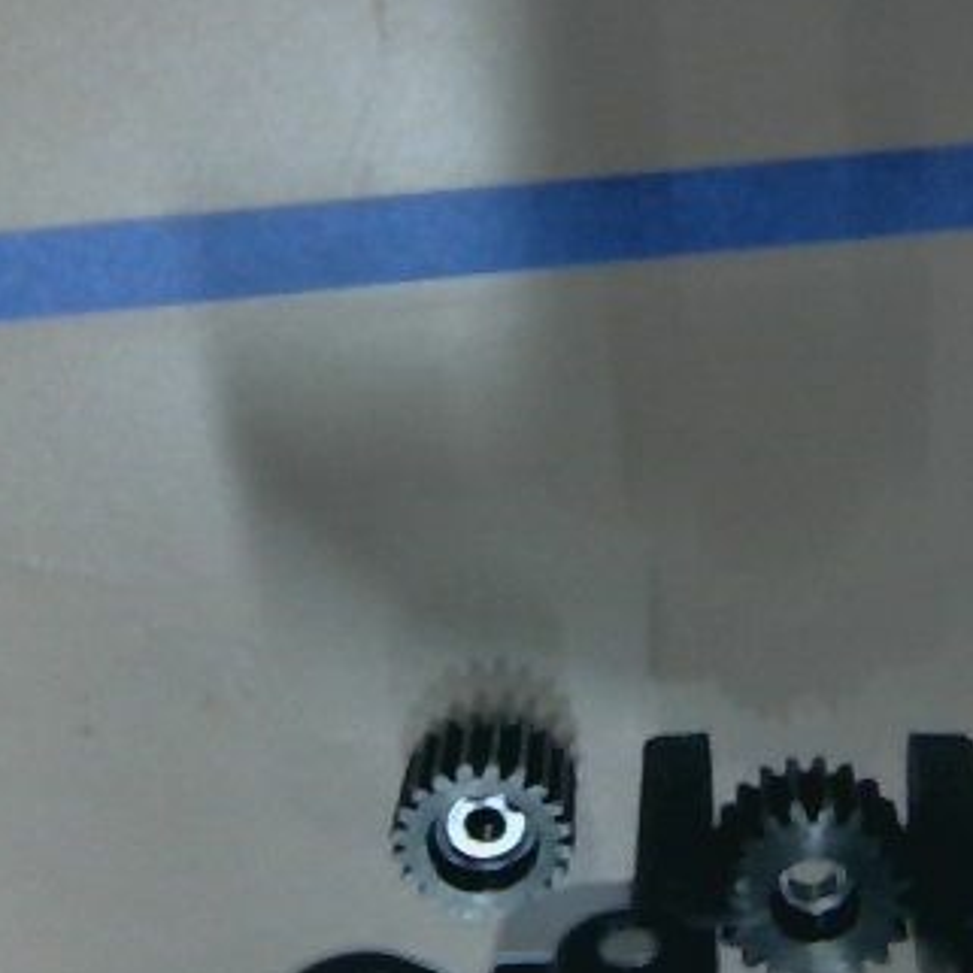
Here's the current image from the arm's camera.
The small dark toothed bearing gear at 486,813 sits 17 centimetres from the camera.
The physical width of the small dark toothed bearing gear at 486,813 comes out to 2 centimetres.
